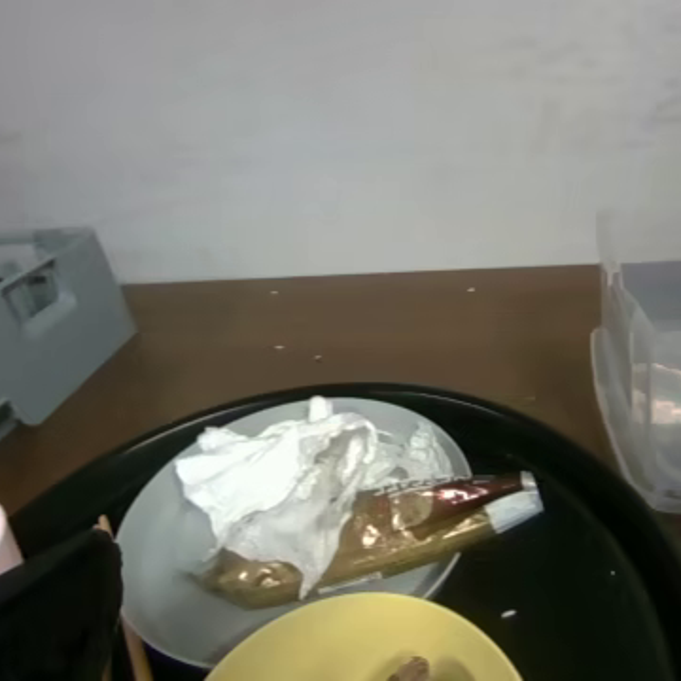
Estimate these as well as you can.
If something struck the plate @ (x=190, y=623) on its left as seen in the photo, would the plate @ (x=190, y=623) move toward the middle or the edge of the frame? The middle.
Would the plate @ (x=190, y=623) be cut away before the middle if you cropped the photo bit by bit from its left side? Yes.
